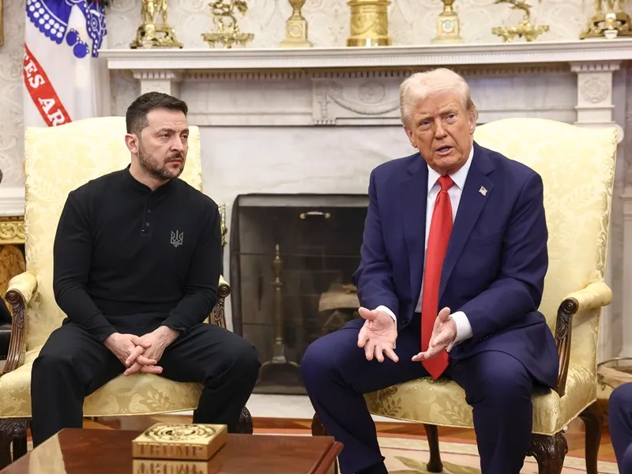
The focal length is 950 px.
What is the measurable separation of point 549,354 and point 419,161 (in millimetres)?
688

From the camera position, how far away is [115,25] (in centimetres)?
465

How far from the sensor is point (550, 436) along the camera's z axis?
8.38 ft

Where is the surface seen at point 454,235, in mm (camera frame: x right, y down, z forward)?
(394, -3, 2716)

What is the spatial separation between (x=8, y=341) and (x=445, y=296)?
5.18 feet

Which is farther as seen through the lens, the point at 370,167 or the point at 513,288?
the point at 370,167

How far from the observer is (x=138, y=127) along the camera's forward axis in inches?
117

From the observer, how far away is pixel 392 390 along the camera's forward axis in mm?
2709

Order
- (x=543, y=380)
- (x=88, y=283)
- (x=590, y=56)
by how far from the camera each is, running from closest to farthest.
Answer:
(x=543, y=380) → (x=88, y=283) → (x=590, y=56)

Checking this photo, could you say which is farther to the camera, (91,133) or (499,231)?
(91,133)

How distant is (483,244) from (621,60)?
74.6 inches

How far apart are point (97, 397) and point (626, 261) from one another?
263cm

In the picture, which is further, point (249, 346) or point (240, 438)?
point (249, 346)

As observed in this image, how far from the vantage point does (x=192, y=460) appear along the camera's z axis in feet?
6.57

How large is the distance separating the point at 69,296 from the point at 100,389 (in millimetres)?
312

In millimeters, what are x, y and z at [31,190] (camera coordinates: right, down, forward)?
(-993, -161, 3319)

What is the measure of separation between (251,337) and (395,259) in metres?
1.91

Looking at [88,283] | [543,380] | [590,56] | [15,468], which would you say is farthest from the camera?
[590,56]

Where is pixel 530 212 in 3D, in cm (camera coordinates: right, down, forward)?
(61, -7, 272)

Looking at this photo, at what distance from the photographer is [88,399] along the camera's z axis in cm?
278

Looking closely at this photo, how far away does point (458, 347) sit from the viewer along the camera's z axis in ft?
8.66

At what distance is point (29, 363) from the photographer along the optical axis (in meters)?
2.93

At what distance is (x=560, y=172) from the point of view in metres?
3.11
